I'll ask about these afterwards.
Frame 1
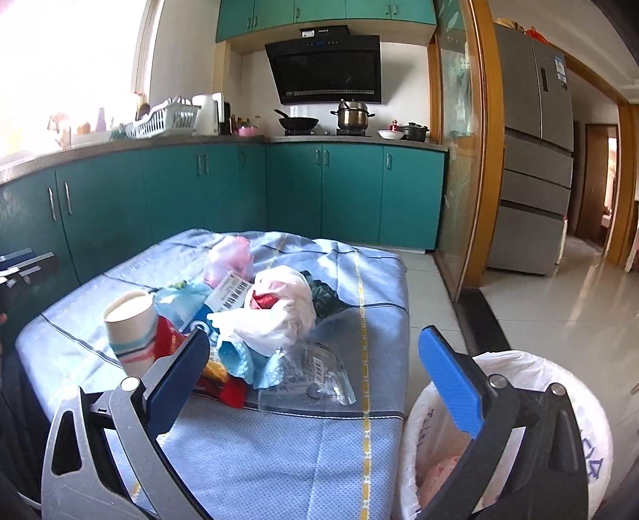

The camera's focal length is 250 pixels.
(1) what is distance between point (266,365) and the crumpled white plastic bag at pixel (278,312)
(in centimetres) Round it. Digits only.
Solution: 5
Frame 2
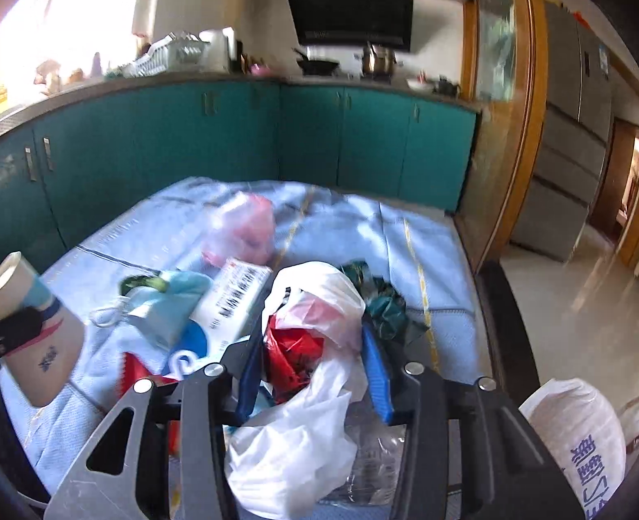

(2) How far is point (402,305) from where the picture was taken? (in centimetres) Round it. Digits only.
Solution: 16
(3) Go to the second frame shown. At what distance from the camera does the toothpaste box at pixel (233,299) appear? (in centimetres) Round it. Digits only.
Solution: 19
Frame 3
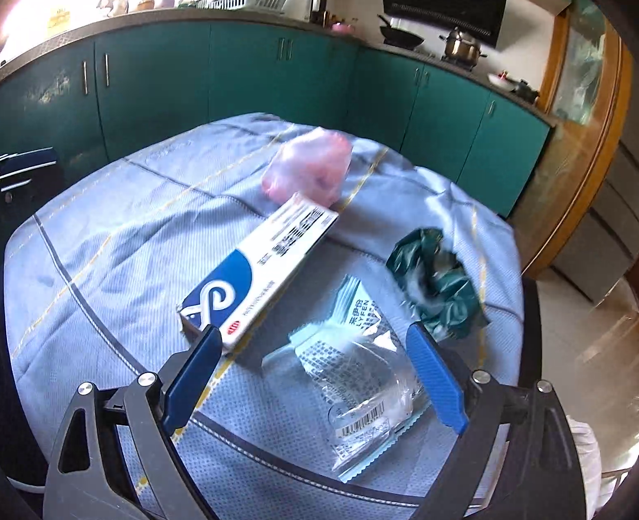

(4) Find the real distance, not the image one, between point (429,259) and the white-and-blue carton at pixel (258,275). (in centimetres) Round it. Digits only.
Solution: 11
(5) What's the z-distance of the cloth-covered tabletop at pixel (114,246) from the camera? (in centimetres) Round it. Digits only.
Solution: 17
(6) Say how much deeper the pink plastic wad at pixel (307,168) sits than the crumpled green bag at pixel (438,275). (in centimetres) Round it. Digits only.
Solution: 5
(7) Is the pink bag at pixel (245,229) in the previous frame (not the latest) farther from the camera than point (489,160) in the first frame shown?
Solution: No.
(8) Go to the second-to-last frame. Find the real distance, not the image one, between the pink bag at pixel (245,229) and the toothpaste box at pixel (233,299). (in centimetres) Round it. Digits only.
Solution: 7
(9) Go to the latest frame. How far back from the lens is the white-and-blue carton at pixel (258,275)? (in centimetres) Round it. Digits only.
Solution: 15
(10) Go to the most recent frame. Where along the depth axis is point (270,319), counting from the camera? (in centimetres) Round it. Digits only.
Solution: 15
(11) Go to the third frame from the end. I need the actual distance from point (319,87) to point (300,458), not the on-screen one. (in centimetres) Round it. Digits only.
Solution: 227
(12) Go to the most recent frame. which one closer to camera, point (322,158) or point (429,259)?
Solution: point (429,259)
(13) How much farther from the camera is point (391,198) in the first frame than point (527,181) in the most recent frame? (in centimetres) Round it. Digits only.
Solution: 54
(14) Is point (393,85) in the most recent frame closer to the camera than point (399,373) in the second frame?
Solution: No.
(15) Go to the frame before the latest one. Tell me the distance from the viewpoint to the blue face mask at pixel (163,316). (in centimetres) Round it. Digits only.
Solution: 15
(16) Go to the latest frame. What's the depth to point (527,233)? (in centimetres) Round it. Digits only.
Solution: 96
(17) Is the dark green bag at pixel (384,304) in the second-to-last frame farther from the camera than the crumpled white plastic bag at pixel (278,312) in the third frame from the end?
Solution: No.
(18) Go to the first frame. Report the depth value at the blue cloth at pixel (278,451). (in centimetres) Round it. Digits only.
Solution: 15
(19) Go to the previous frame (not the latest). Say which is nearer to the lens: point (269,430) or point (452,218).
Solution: point (269,430)
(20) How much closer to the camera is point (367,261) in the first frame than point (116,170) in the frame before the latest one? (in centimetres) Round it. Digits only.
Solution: 10
